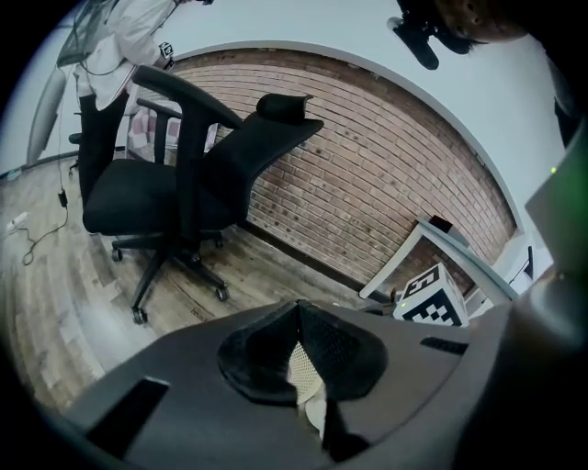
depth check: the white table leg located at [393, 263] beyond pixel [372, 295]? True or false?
false
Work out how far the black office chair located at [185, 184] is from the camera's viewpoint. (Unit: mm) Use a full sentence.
The range from the camera to the black office chair located at [185, 184] is 245 mm.
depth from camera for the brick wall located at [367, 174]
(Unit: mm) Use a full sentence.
The z-distance from the camera to the brick wall located at [367, 174] is 764 mm.
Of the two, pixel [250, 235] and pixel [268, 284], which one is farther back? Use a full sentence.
Of pixel [250, 235] and pixel [268, 284], the more distant from the viewpoint is pixel [250, 235].
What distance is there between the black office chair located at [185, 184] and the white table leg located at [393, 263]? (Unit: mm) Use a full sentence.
The 3D distance between the black office chair located at [185, 184] and the white table leg located at [393, 263] comes to 1195 mm.
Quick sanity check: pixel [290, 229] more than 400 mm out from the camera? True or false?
true
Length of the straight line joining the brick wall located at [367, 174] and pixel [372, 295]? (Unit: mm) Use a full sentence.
The distance from the brick wall located at [367, 174] to pixel [372, 295] is 973 mm.
